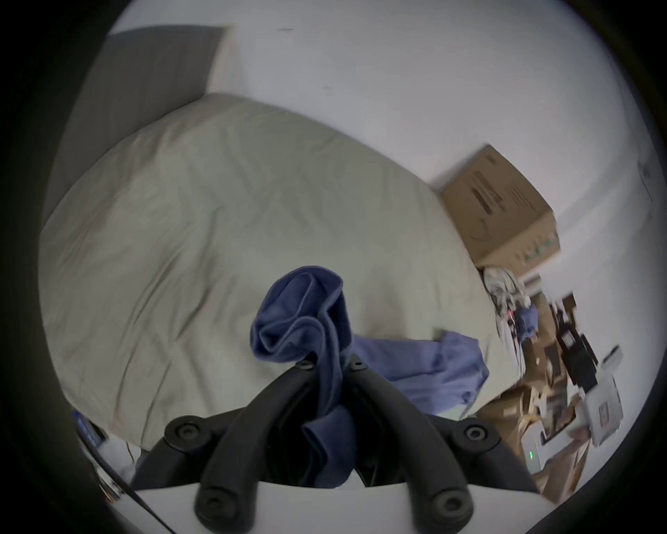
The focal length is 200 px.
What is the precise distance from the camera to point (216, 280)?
262 millimetres

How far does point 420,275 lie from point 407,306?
13.5cm

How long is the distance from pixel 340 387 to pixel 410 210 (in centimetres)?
75.7

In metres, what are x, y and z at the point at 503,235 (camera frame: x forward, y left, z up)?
(0.686, -0.787, 0.149)

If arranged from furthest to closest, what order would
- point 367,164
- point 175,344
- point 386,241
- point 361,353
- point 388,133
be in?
point 388,133, point 367,164, point 386,241, point 361,353, point 175,344

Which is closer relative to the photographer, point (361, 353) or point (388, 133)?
point (361, 353)

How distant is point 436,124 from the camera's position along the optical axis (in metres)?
0.77

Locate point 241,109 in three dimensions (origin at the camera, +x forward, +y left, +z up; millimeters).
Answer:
(563, 368, 633)

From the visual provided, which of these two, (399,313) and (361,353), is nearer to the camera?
(361,353)

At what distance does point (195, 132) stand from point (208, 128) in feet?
0.17

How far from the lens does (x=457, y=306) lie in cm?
55.8

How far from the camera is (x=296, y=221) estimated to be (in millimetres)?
397

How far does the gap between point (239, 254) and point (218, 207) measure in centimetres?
11.1

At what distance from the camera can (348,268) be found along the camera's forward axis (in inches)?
15.84

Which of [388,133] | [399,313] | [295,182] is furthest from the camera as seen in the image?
[388,133]

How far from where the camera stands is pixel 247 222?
33.6cm

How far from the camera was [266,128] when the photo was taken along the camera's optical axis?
0.55 metres

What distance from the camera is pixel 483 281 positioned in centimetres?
79.1

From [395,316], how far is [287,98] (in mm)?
1032

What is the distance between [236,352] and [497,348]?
0.93 meters

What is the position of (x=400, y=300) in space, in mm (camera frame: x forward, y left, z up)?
(433, -153, -76)

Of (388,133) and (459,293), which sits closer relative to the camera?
(459,293)

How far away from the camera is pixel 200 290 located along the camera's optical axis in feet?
0.79
